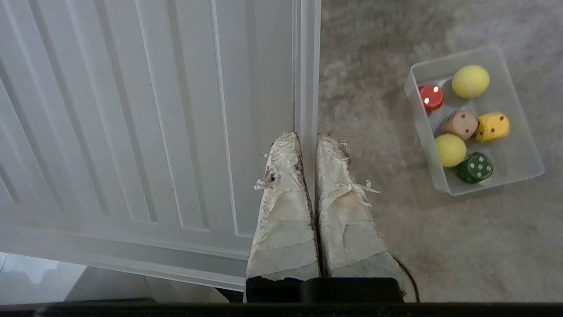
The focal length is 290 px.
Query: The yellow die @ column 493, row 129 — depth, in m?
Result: about 0.555 m
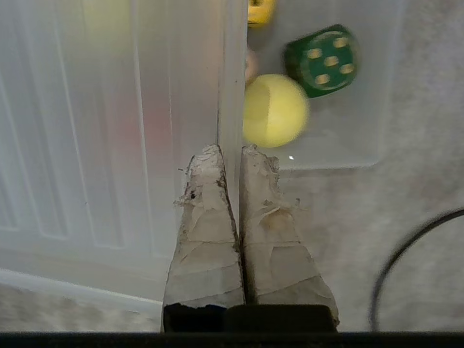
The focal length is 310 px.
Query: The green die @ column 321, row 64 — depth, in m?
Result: about 0.280 m
